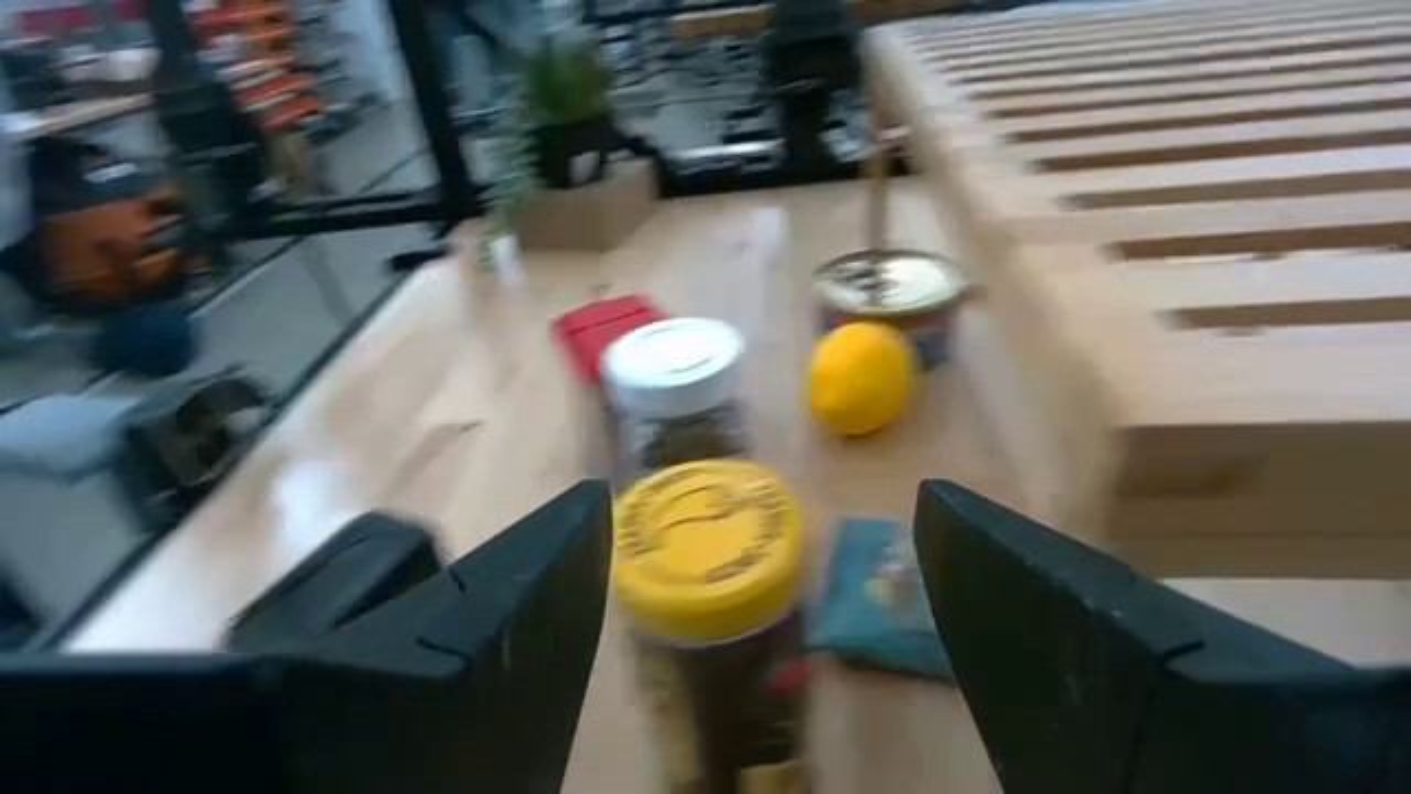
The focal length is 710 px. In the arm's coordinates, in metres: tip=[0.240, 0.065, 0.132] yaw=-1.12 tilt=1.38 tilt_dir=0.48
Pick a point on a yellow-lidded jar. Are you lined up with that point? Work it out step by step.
Yellow-lidded jar: pixel (711, 612)
Where the gripper would land, going straight down: below the image
Error right in the image ≈ -0.015 m
Error up in the image ≈ 0.023 m
Image right, in the arm's axes = (cos(yaw), sin(yaw)) = (cos(-1.12), sin(-1.12)) = (0.436, -0.900)
Image up, in the arm's axes = (-sin(yaw), cos(yaw)) = (0.900, 0.436)
Move = error right × image right + error up × image up = -0.015 × (0.436, -0.900) + 0.023 × (0.900, 0.436) = (0.014, 0.024) m
Goal = tip + move = (0.240, 0.065) + (0.014, 0.024) = (0.254, 0.089) m
Length of the move = √(0.014² + 0.024²) = 0.028 m
Lined up (within 0.02 m)? 0.028 ≥ 0.02, so no
